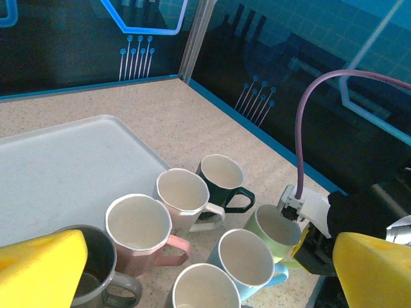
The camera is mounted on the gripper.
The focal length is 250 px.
Query: What vertical jog, in the tool frame, puts the fingertips in line with the grey mug near (x=96, y=253)?
Result: Down 17.5 cm
Query: side-to-side offset of the cream mug near (x=183, y=192) from fingertips
Result: Left 4.3 cm
Query: Should the TCP slide left or right to align with the grey mug near (x=96, y=253)?
Result: Left
Query: How far must the jaws travel forward to reach the level of the pale green mug near (x=273, y=226)?
Result: 26.3 cm
Query: Which way must you shift to be aligned with the light blue mug near (x=247, y=256): left or right?
Result: Right
Query: Would the hand remain short of the pink mug near (x=138, y=225) following a 40 cm forward move along its axis? Write 1 for yes and 0 for no.
Result: 0
